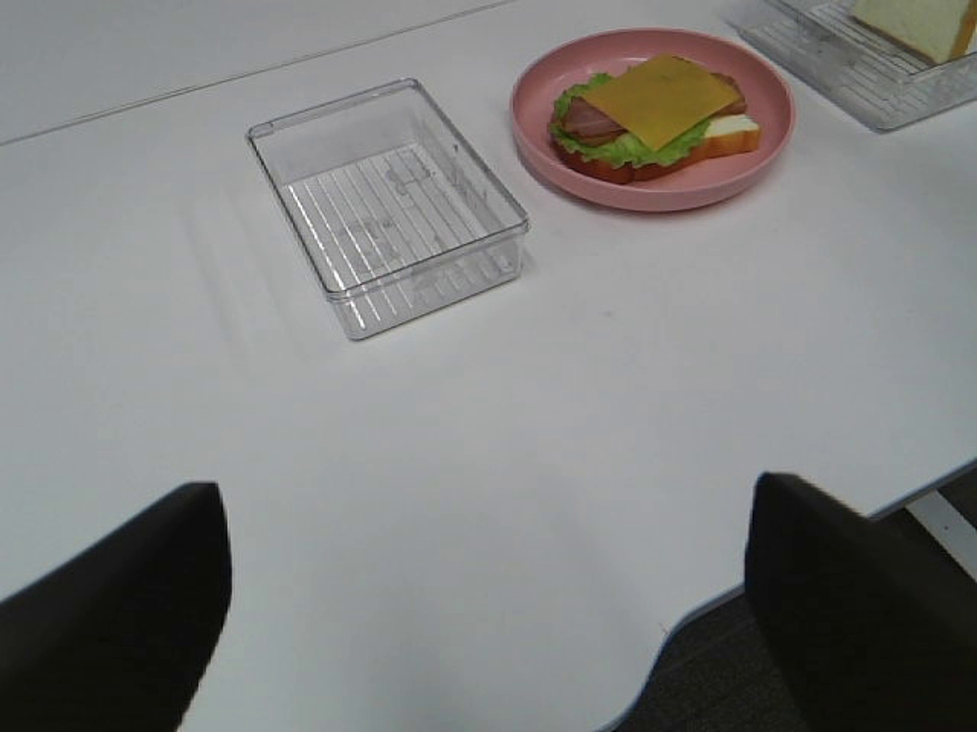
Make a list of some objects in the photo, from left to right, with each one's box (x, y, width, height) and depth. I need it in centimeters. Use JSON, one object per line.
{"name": "pink plate", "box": [510, 29, 285, 183], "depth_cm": 56.9}
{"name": "sandwich", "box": [550, 55, 210, 130], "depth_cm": 54.4}
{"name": "bread slice", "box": [554, 114, 206, 71], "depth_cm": 54.7}

